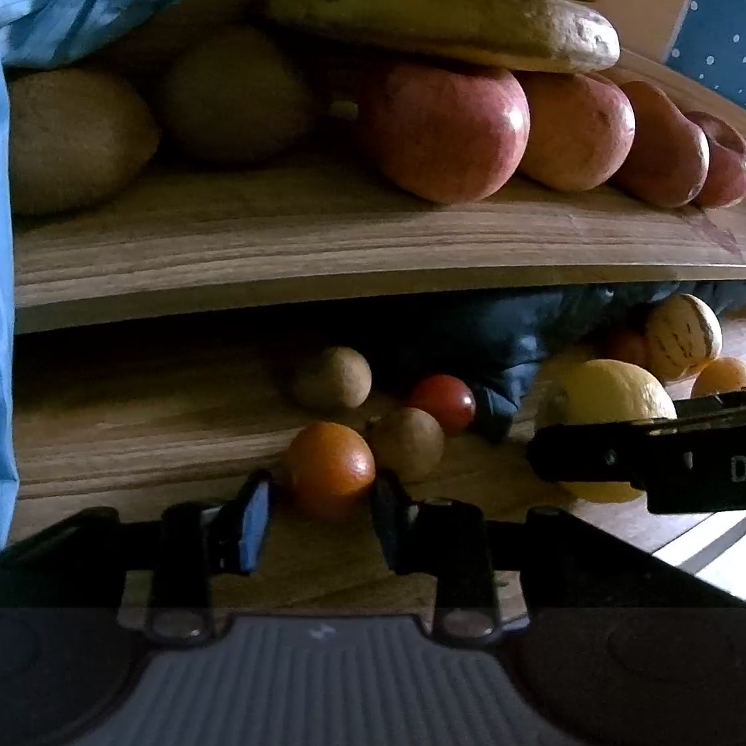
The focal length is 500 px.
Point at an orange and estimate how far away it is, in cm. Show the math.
Pixel: (328, 459)
Opposite edges: (322, 421), (341, 518)
Span in the image = √((341 - 322)² + (518 - 421)²) = 99 px
Physical span ≈ 3.1 cm
Depth = focal length · physical span / span in the image = 500 · 3.1 / 99 = 15.7 cm
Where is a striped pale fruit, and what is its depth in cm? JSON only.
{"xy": [683, 330], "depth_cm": 20.2}
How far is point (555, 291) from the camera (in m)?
0.186
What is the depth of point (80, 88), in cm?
12.2
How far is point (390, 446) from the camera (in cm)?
16.9
